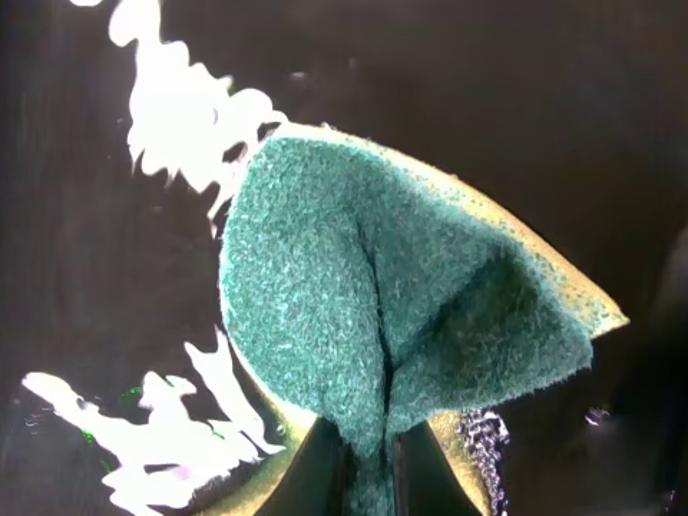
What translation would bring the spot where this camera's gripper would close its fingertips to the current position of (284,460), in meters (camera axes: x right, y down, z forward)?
(-0.019, 0.011, 0.010)

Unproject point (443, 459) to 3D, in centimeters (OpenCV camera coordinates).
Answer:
(1.5, 3.0, 6.8)

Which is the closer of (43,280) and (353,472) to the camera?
(353,472)

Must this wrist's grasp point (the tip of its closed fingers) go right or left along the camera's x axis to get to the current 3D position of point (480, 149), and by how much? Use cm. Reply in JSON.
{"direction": "right", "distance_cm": 2.4}

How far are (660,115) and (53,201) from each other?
0.429 ft

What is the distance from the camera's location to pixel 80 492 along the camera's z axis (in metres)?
0.113

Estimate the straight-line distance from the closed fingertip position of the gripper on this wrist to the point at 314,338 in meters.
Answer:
0.021

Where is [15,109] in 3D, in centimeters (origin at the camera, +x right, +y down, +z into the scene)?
(-6.7, -3.0, 9.8)

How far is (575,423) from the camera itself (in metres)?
0.106

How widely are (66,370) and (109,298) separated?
20 mm

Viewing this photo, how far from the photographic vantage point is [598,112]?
96 mm

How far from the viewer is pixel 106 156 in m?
0.100

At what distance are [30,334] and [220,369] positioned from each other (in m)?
0.042

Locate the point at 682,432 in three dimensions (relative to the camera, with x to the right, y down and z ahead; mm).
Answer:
(81, 42, 104)

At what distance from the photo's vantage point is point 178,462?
0.110m

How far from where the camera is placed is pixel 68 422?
0.360 feet

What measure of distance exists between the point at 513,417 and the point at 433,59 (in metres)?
0.081

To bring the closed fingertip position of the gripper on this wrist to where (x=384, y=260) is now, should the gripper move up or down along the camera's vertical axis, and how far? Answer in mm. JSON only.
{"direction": "up", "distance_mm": 34}

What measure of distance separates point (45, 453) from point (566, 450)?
122mm

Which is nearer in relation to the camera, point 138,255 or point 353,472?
point 353,472

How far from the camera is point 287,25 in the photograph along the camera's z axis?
0.095 metres

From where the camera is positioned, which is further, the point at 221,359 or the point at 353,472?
the point at 221,359

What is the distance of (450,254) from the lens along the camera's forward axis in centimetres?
9.2

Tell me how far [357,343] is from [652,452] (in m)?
0.080

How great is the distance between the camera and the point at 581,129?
0.317ft
